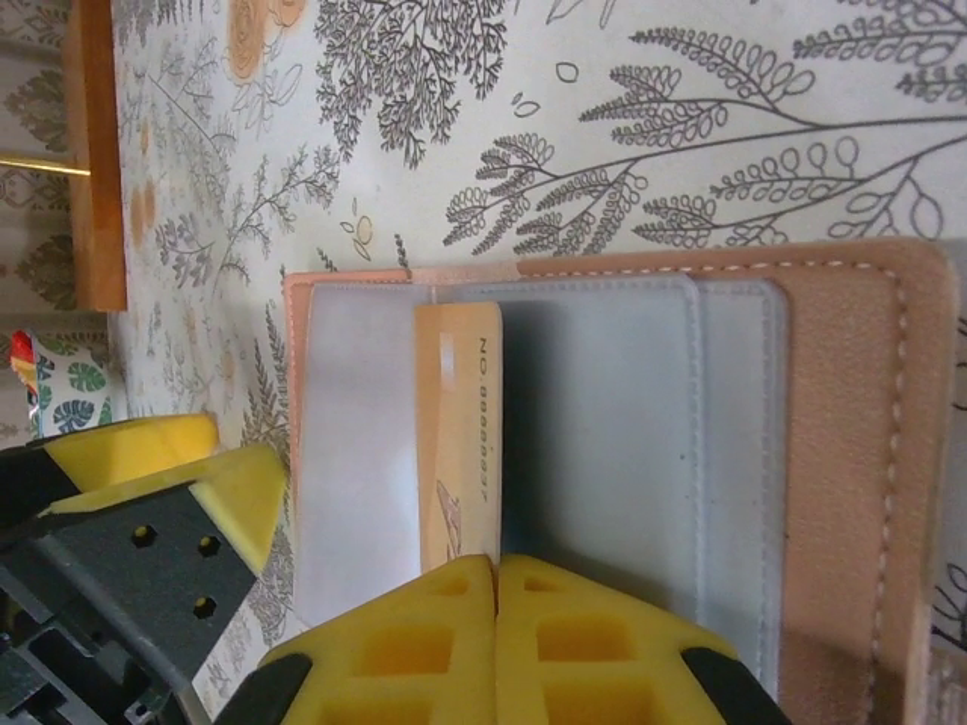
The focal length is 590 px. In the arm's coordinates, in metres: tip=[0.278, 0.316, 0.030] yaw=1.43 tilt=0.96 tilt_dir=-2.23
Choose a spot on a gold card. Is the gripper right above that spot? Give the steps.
Gold card: at (460, 438)
Going straight down, the gripper lands at: (571, 560)
Gap right in the image ≈ -0.005 m
Gap up in the image ≈ 0.023 m
Image right, in the arm's axes = (cos(yaw), sin(yaw)) = (cos(1.43), sin(1.43)) = (0.140, 0.990)
Image up, in the arm's axes = (-sin(yaw), cos(yaw)) = (-0.990, 0.140)
Move = gap right × image right + gap up × image up = -0.005 × (0.140, 0.990) + 0.023 × (-0.990, 0.140) = (-0.023, -0.002) m
New position = tip + move = (0.278, 0.316) + (-0.023, -0.002) = (0.255, 0.314) m
Length of the move = √((-0.023)² + (-0.002)²) = 0.023 m
Lined up (within 0.02 m)? 0.023 ≥ 0.02, so no
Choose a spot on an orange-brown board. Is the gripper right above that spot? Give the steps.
Orange-brown board: at (94, 151)
Going straight down, the gripper lands at: (571, 560)
Gap right in the image ≈ -0.408 m
Gap up in the image ≈ 0.180 m
Image right, in the arm's axes = (cos(yaw), sin(yaw)) = (cos(1.43), sin(1.43)) = (0.140, 0.990)
Image up, in the arm's axes = (-sin(yaw), cos(yaw)) = (-0.990, 0.140)
Move = gap right × image right + gap up × image up = -0.408 × (0.140, 0.990) + 0.180 × (-0.990, 0.140) = (-0.235, -0.379) m
New position = tip + move = (0.278, 0.316) + (-0.235, -0.379) = (0.043, -0.063) m
Length of the move = √((-0.235)² + (-0.379)²) = 0.446 m
Lined up (within 0.02 m)? 0.446 ≥ 0.02, so no
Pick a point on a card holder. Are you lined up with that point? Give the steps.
Card holder: at (846, 497)
Going straight down, the gripper lands at: (571, 560)
Gap right in the image ≈ 0.047 m
Gap up in the image ≈ 0.020 m
Image right, in the arm's axes = (cos(yaw), sin(yaw)) = (cos(1.43), sin(1.43)) = (0.140, 0.990)
Image up, in the arm's axes = (-sin(yaw), cos(yaw)) = (-0.990, 0.140)
Move = gap right × image right + gap up × image up = 0.047 × (0.140, 0.990) + 0.020 × (-0.990, 0.140) = (-0.013, 0.049) m
New position = tip + move = (0.278, 0.316) + (-0.013, 0.049) = (0.265, 0.365) m
Length of the move = √((-0.013)² + 0.049²) = 0.051 m
Lined up (within 0.02 m)? 0.051 ≥ 0.02, so no
